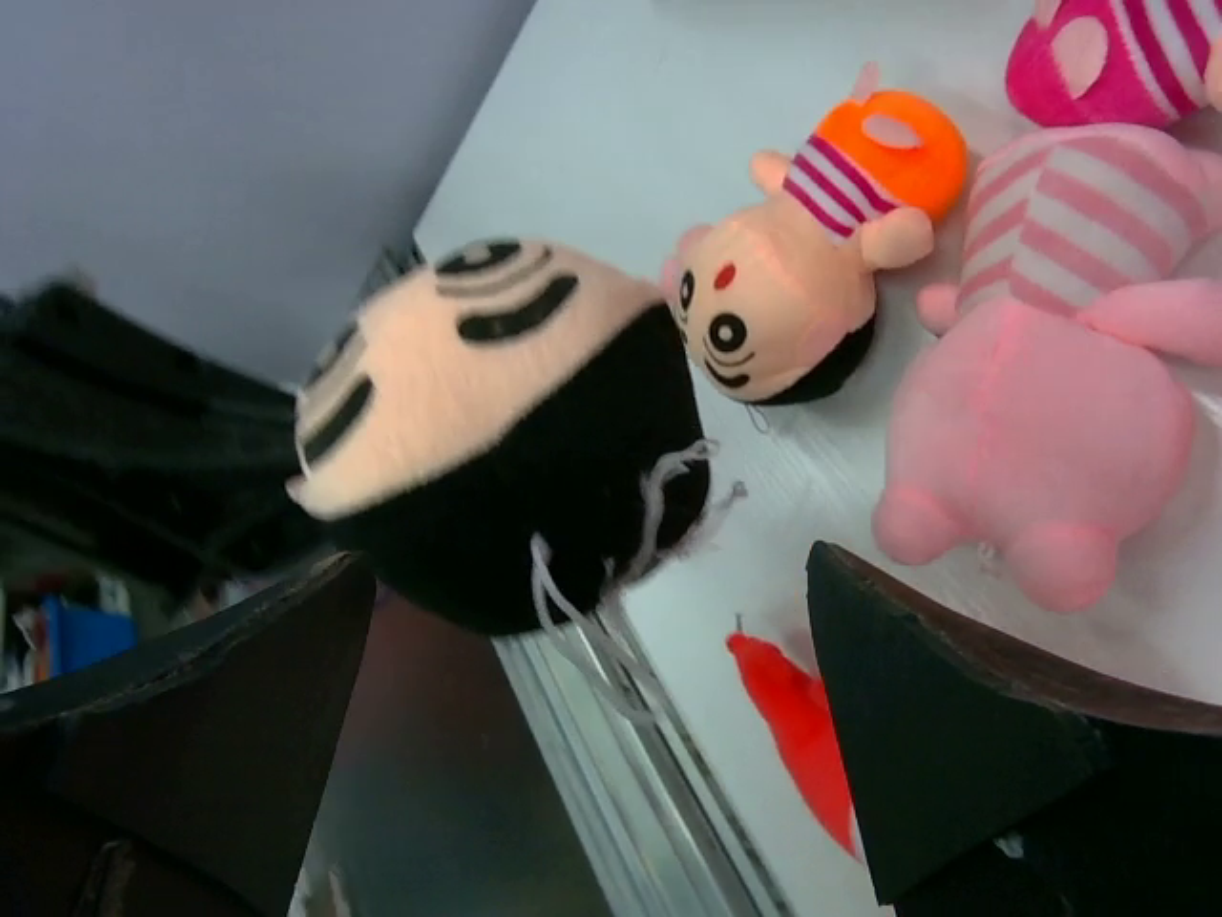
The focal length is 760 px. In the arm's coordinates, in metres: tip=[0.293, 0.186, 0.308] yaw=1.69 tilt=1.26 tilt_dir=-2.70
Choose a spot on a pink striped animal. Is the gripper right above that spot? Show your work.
Pink striped animal: pixel (1093, 62)
Spot straight below the gripper: (1038, 610)
Gap right in the image ≈ 0.071 m
Gap up in the image ≈ 0.205 m
Image right, in the arm's axes = (cos(yaw), sin(yaw)) = (cos(1.69), sin(1.69)) = (-0.119, 0.993)
Image up, in the arm's axes = (-sin(yaw), cos(yaw)) = (-0.993, -0.119)
Move = gap right × image right + gap up × image up = 0.071 × (-0.119, 0.993) + 0.205 × (-0.993, -0.119) = (-0.212, 0.046) m
New position = tip + move = (0.293, 0.186) + (-0.212, 0.046) = (0.081, 0.232) m
Distance to move = √((-0.212)² + 0.046²) = 0.217 m
Lined up (within 0.02 m)? 0.217 ≥ 0.02, so no
